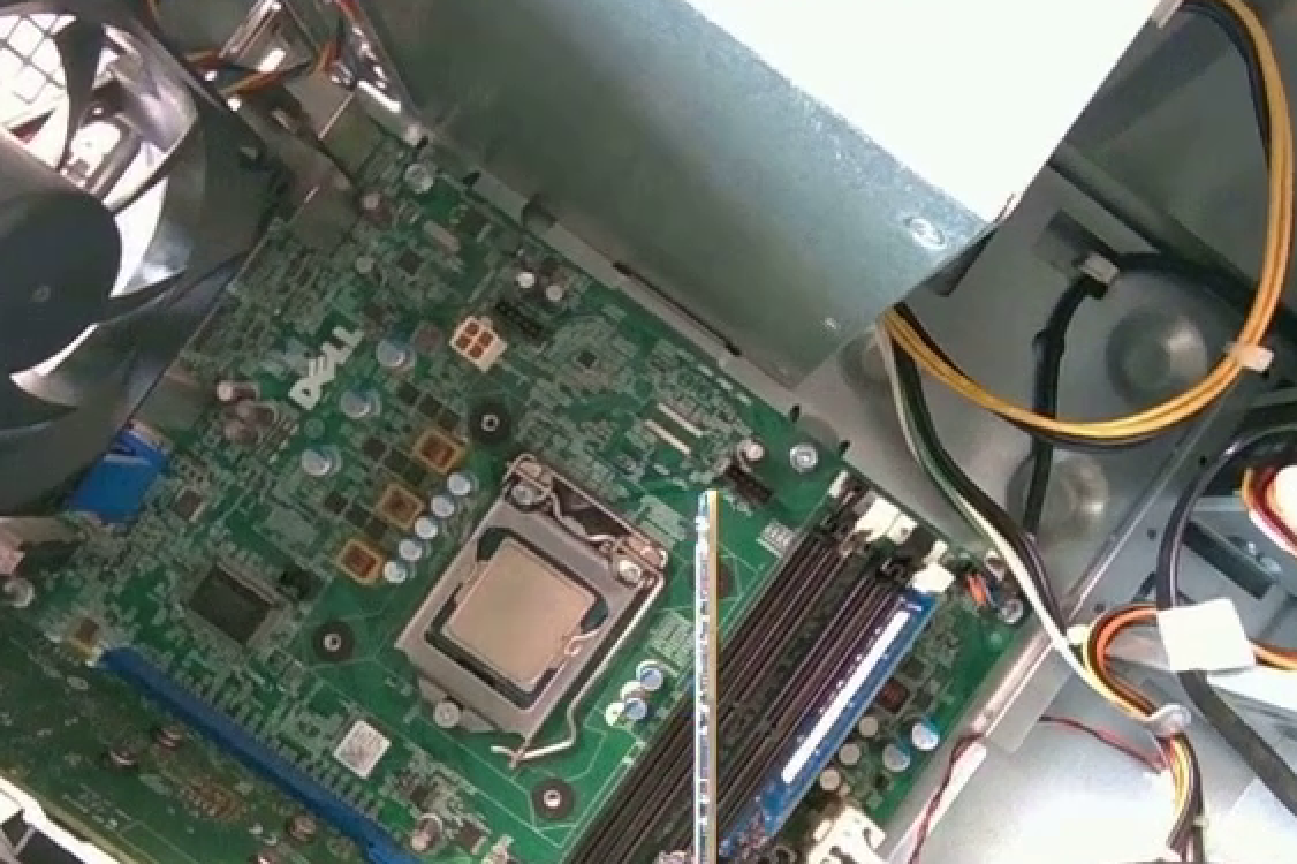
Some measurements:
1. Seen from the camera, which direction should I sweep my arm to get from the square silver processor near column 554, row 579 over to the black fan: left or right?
left
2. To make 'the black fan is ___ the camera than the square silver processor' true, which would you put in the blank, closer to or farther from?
closer to
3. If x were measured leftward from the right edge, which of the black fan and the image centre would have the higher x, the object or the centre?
the object
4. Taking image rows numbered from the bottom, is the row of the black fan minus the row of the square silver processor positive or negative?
positive
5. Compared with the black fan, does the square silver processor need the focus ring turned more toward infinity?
yes
